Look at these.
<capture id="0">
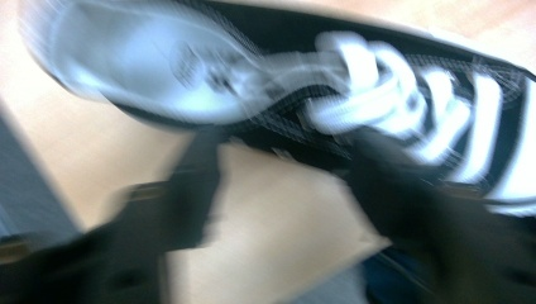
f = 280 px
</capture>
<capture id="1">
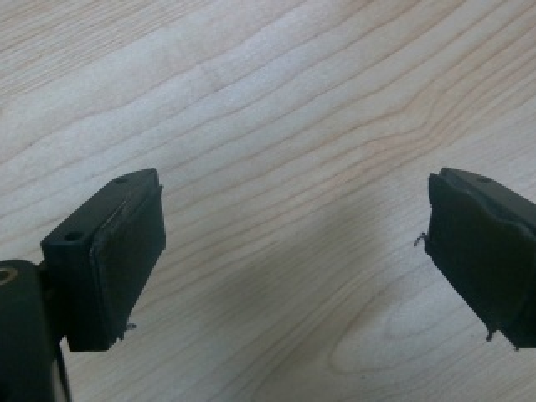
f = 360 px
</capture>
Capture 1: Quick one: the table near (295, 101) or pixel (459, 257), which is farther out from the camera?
table near (295, 101)

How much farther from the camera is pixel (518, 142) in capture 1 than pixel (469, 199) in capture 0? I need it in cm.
6.0

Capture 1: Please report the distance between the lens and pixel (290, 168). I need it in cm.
12.7

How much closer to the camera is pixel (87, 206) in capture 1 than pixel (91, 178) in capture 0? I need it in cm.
8.4

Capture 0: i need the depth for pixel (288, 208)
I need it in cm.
17.0

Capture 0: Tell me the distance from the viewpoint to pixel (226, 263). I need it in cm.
17.3

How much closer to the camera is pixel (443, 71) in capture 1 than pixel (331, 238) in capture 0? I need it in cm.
4.2

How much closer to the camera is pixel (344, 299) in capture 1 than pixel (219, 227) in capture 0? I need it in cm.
4.8

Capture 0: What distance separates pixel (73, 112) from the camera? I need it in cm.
16.3

